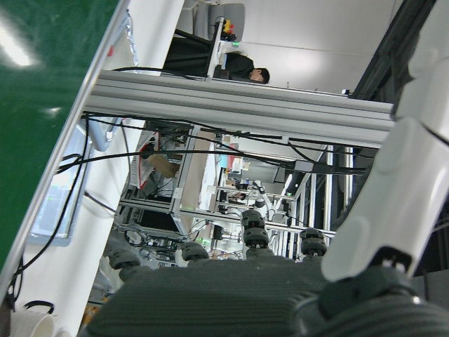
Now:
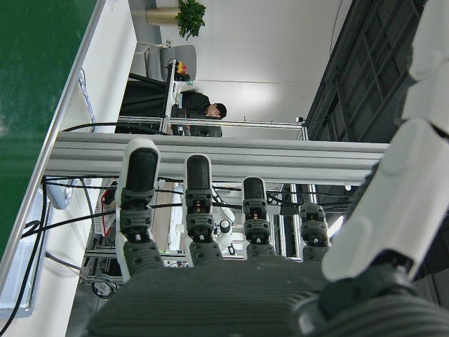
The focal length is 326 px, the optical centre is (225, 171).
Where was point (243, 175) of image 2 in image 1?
[279, 128]
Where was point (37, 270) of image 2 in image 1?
[76, 205]
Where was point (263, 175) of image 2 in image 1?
[299, 129]
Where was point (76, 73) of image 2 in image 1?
[123, 6]
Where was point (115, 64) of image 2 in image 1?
[162, 16]
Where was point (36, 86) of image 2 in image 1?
[84, 12]
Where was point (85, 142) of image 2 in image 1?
[127, 82]
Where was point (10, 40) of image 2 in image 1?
out of view
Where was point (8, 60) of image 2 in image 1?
out of view
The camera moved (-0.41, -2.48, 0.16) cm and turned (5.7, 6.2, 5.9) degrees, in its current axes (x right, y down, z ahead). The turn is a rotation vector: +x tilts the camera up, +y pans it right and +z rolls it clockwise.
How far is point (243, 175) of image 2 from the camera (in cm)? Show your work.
Match in image 1: (279, 128)
Lens distortion: small
With the camera's turn undone = (279, 128) rotated by (-5.7, -6.2, -5.9) degrees = (240, 158)
Parallax in y = 158 - 175 = -17 px
Pixels from centre = 158 - 171 = -13 px
Depth = (focal length · move down - pixels from centre · move ahead) / parallax = (326 · (-2.48) - (-13) · 0.16) / (-17) = (-808.48 - (-2.08)) / (-17) = -806.4 / (-17) = 47.4 cm
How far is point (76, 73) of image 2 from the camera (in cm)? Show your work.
Match in image 1: (123, 6)
Lens distortion: small
With the camera's turn undone = (123, 6) rotated by (-5.7, -6.2, -5.9) degrees = (73, 52)
Parallax in y = 52 - 73 = -21 px
Pixels from centre = 52 - 171 = -119 px
Depth = (focal length · move down - pixels from centre · move ahead) / parallax = (326 · (-2.48) - (-119) · 0.16) / (-21) = (-808.48 - (-19.04)) / (-21) = -789.44 / (-21) = 37.6 cm
